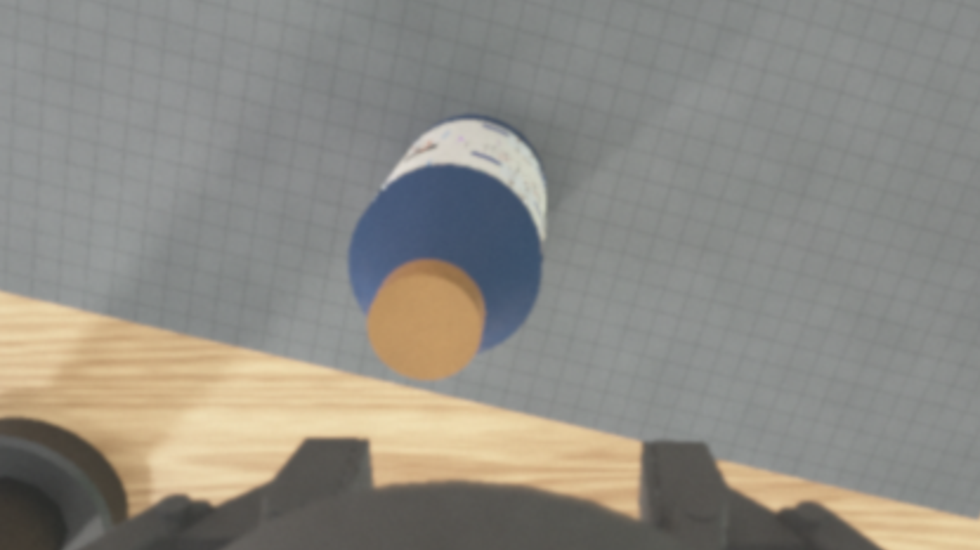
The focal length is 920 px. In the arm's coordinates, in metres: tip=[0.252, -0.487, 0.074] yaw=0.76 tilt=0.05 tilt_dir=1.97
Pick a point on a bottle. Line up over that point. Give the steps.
Bottle: pixel (452, 246)
Where the gripper would land: (529, 228)
Error right in the image ≈ -0.022 m
Error up in the image ≈ 0.002 m
Image right, in the arm's axes = (cos(yaw), sin(yaw)) = (cos(0.76), sin(0.76)) = (0.725, 0.689)
Image up, in the arm's axes = (-sin(yaw), cos(yaw)) = (-0.689, 0.725)
Move = error right * image right + error up * image up = -0.022 * (0.725, 0.689) + 0.002 * (-0.689, 0.725) = (-0.017, -0.014) m
New position = tip + move = (0.252, -0.487) + (-0.017, -0.014) = (0.235, -0.501) m
Length of the move = sqrt((-0.017)^2 + (-0.014)^2) = 0.022 m
Lined up before the move (within 0.02 m)? 0.022 >= 0.02, so no
